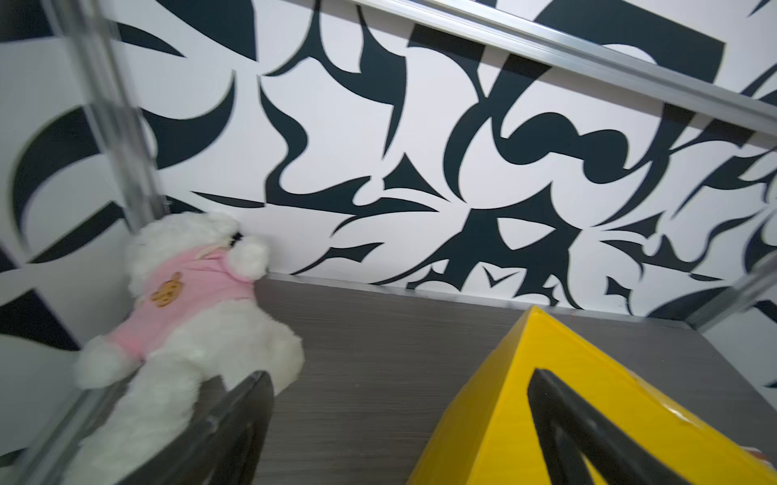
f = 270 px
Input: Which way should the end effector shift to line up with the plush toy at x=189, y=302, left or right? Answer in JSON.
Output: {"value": "left"}
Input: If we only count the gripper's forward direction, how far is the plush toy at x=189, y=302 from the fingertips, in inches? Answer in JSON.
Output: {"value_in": 7}
